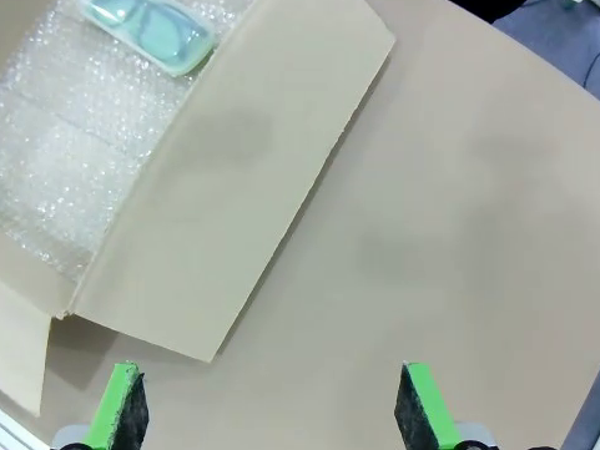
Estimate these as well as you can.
Operator: Give me the depth of the surface at (176,353).
Robot: 0.376 m.
Operator: Check whether the distance from the camera to the surface at (252,398) exceeds 0.5 m.
Robot: No.
Operator: Calculate the distance from the surface at (176,353) to the surface at (393,55).
Robot: 0.343 m.
Operator: Tell me how far into the scene the surface at (393,55) sits, measured from the camera.
Robot: 0.413 m.
Operator: From the viewpoint of this shot, is the surface at (210,410) under 0.8 m away?
Robot: Yes.
Operator: What depth does the camera see the surface at (432,185) at?
Robot: 0.397 m.
Operator: Estimate the distance from the camera to the surface at (406,39).
Robot: 0.415 m.
